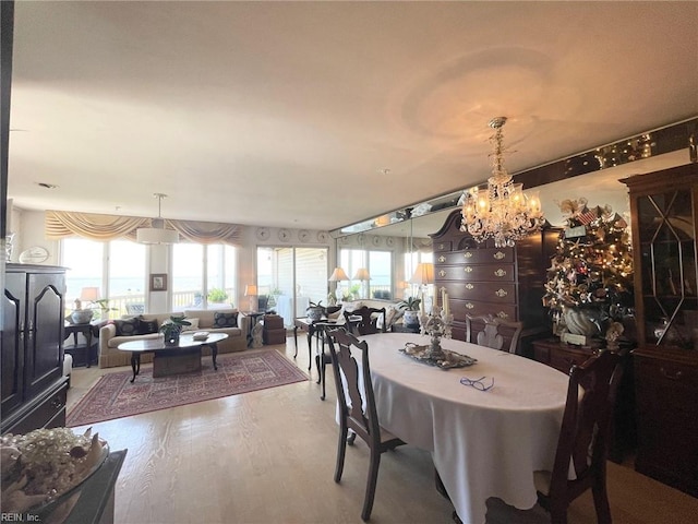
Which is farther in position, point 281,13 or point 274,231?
point 274,231

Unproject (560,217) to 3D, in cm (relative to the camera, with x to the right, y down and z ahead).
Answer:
(216, -45, 304)

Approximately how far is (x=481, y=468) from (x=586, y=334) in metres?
1.81

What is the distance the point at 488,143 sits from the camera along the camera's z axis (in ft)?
8.23

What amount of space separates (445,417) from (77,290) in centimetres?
677

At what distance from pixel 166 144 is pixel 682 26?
10.7 feet

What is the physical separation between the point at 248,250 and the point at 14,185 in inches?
148

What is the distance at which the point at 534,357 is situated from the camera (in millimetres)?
2707

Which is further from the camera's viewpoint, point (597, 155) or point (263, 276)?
point (263, 276)

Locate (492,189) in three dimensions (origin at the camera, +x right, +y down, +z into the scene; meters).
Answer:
(1.17, -0.59, 2.42)

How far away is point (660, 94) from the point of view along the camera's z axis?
182cm

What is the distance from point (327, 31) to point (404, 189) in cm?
272

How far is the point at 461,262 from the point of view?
3477mm

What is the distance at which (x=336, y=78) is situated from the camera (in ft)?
5.48

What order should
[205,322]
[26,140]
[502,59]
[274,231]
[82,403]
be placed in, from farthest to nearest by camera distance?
[274,231], [205,322], [82,403], [26,140], [502,59]

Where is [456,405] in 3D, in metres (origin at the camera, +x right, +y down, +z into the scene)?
(0.51, 0.68, 1.40)

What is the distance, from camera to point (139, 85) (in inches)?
67.7

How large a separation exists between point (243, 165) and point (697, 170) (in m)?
3.52

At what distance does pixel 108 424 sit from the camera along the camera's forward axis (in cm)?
282

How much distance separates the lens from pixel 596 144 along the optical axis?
2.52m

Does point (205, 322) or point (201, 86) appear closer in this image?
point (201, 86)

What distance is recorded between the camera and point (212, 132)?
2.31 meters

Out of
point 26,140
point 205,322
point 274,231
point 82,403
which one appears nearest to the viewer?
point 26,140
